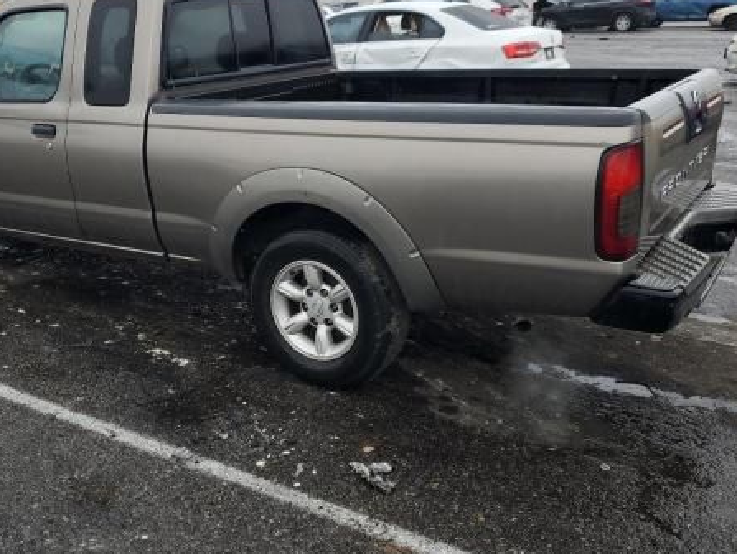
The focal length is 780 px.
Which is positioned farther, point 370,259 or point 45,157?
point 45,157

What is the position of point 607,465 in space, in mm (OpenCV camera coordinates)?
(952, 754, 3233)

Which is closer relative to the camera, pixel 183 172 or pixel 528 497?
pixel 528 497

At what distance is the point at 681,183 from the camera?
11.9 feet

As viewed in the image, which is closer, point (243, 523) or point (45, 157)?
point (243, 523)

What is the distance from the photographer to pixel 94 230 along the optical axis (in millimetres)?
4263

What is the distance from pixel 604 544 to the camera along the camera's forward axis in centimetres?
278

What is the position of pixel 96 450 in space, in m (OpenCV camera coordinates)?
(-1.17, 0.75, 3.28)

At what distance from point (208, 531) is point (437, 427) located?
1.15m

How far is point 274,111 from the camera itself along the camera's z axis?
11.5 feet

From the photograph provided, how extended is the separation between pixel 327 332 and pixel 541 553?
1.45 m

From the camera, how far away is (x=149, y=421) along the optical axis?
11.5ft

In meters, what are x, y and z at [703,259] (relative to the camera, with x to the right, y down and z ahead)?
(1.42, -0.08, 3.43)

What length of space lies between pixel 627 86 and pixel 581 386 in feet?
5.87

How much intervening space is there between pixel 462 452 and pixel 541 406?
22.6 inches

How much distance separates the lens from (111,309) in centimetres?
481

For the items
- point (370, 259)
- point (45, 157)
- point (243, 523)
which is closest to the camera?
point (243, 523)

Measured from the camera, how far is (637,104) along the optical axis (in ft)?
9.99

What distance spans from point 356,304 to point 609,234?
1.15 metres

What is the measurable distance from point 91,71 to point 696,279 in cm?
310

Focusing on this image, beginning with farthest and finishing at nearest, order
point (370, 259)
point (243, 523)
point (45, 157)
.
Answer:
point (45, 157)
point (370, 259)
point (243, 523)

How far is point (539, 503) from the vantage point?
298 cm

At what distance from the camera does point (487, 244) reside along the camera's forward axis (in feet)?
10.3
